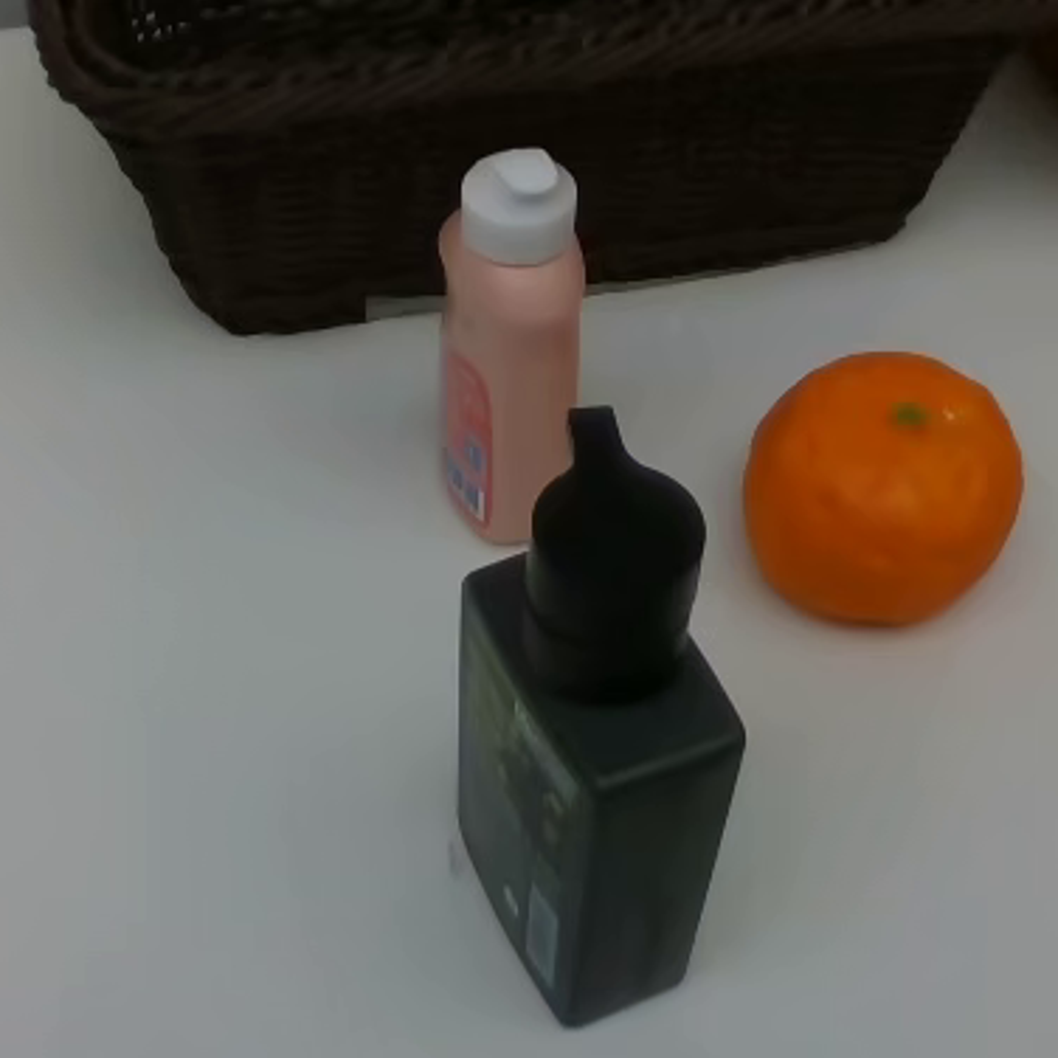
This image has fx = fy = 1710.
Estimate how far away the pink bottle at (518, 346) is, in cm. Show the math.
Actual span ≈ 3.5 cm
Opposite edges: (444, 348), (579, 346)
Apparent span = √((579 − 444)² + (348 − 346)²) = 135 px
Distance from the camera = focal length × actual span / apparent span = 1710 × 3.5 / 135 = 44.3 cm
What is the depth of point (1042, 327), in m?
0.53
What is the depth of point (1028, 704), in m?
0.44
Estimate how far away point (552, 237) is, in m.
0.41
